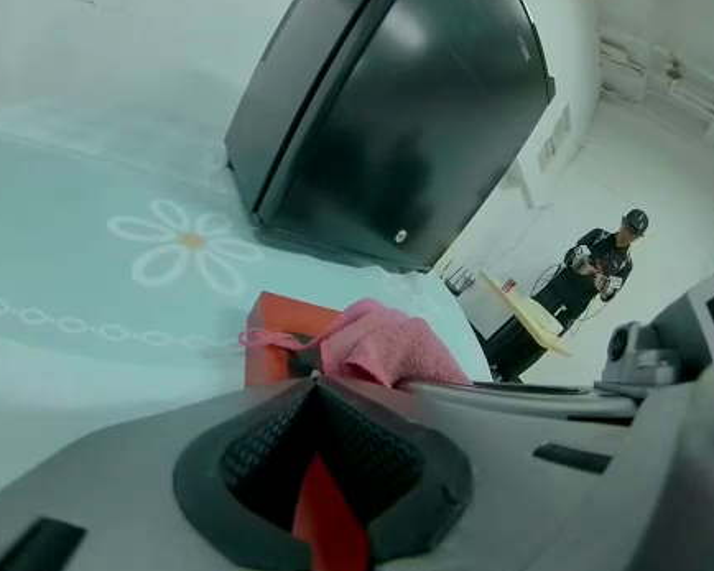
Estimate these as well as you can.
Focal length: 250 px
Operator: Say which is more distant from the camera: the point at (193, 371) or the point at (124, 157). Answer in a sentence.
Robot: The point at (124, 157) is the more distant one.
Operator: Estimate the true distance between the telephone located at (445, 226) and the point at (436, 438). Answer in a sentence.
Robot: No telephone in view, so I can't say.
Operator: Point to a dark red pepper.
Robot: I can't find the dark red pepper in this picture.
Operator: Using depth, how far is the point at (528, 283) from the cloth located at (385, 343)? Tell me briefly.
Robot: Just about 2.888 metres.
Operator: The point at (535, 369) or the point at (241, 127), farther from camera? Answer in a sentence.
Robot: The point at (535, 369), it's more distant.
